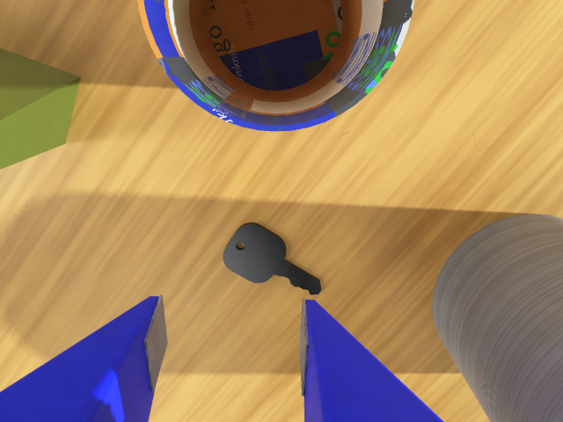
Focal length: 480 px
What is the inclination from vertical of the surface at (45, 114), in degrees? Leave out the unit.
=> 0
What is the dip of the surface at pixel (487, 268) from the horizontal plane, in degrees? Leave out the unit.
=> 90
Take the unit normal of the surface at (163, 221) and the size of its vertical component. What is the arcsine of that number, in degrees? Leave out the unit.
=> 90
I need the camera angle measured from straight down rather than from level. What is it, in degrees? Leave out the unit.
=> 17
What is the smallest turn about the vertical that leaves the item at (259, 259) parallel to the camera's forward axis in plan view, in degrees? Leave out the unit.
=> 55
